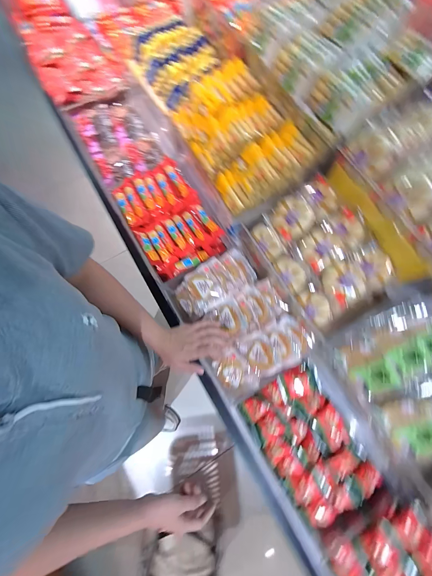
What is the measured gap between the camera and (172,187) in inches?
25.07

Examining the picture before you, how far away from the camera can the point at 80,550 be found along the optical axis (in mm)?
376

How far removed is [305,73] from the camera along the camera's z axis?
45.2 centimetres

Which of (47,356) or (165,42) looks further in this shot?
(165,42)

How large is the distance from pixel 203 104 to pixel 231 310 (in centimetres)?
44.5

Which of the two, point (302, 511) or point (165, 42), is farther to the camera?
point (165, 42)

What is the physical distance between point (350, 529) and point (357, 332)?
1.253 ft

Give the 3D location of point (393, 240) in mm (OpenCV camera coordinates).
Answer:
(347, -92, 490)

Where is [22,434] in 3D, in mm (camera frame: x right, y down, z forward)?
(-151, 114, 196)

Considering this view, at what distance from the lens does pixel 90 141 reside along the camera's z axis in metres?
0.713

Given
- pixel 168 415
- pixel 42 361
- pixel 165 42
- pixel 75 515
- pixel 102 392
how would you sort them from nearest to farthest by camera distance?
pixel 42 361 → pixel 102 392 → pixel 75 515 → pixel 165 42 → pixel 168 415

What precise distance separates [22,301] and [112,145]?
2.258 ft

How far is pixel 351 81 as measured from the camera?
1.377ft

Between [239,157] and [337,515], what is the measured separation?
2.474ft

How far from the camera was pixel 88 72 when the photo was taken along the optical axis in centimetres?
75.6

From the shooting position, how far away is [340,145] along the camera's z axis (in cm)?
46.7

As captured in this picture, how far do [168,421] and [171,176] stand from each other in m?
1.137

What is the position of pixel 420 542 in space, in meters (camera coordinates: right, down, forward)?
(0.365, 0.455, 0.449)

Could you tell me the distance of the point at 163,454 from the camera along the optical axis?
1248 millimetres

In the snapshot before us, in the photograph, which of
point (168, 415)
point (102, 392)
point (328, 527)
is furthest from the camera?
point (168, 415)

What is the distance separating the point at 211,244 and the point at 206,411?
1.001 metres

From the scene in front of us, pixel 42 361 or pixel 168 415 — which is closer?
pixel 42 361

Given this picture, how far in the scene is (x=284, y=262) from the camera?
0.535 m
